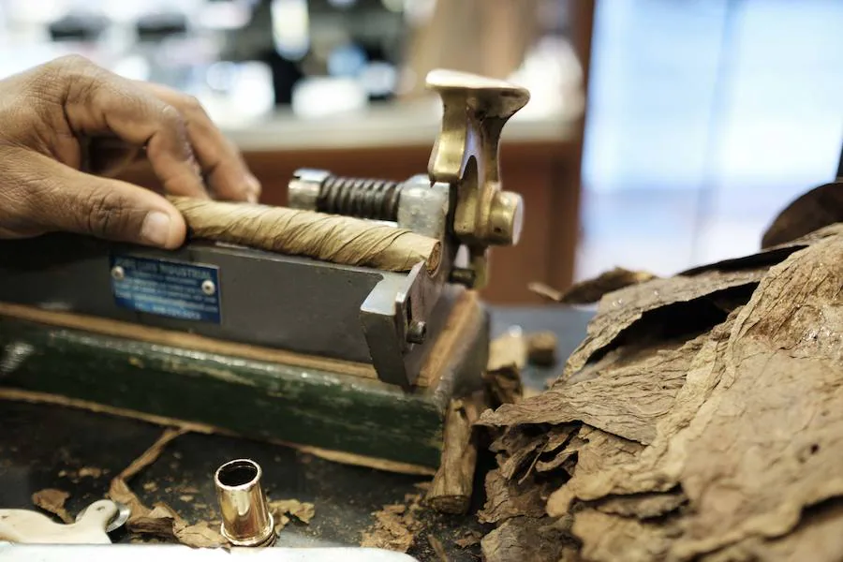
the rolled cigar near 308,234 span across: 1.7 centimeters
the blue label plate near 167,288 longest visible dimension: 4.6 centimeters
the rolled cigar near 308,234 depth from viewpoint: 43.7 centimeters
